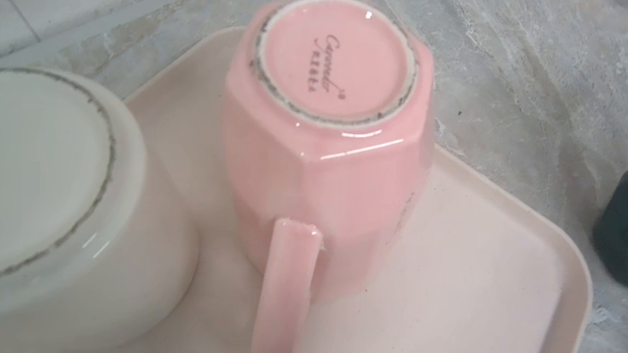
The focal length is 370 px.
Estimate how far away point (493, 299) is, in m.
0.200
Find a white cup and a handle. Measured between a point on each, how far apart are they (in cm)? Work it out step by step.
White cup: at (20, 222), depth ≈ 10.1 cm
Handle: at (294, 238), depth ≈ 11.2 cm
Offset across the image ≈ 7.4 cm
Depth offset = 11.2 - 10.1 = 1.1 cm
Total distance = √(offset across the image² + depth offset²) = √(7.4² + 1.1²) = 7.5 cm
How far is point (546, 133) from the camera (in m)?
0.260
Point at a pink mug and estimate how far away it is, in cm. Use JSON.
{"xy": [327, 99], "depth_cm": 10.0}
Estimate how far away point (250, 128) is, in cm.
10.3
